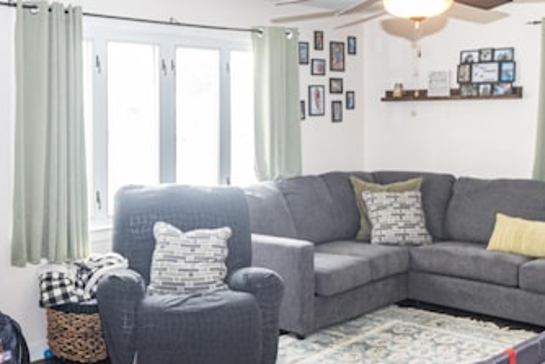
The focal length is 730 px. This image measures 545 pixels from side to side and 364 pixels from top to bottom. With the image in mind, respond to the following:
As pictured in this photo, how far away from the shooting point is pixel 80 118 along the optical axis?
4244 mm

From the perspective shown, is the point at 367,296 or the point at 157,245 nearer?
the point at 157,245

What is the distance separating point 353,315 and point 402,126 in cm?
216

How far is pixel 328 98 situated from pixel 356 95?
16.1 inches

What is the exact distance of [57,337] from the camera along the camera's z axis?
4.07 meters

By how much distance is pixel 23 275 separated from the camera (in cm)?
410

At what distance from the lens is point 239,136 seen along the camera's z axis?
566 cm

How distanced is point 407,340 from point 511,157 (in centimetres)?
204

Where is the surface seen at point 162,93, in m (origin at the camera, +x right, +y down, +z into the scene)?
(-0.75, -0.60, 4.96)

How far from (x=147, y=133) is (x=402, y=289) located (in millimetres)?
2240

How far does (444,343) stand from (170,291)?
1869mm

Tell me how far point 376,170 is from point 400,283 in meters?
1.51

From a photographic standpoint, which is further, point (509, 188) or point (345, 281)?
point (509, 188)

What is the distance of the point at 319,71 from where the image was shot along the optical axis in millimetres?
6321

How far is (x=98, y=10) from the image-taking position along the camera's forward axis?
4480mm

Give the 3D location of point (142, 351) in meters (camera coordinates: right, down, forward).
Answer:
(-0.64, 0.85, 3.53)

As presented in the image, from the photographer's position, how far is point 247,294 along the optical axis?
3793 mm

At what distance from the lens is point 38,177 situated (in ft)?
13.2

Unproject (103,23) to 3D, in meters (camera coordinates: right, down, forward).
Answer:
(-1.06, -0.99, 4.53)

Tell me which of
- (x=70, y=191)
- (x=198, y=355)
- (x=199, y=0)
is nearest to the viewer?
(x=198, y=355)

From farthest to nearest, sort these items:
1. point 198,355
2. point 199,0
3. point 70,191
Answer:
point 199,0 > point 70,191 > point 198,355

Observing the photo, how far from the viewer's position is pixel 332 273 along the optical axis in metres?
4.79

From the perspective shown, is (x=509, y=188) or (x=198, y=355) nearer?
(x=198, y=355)
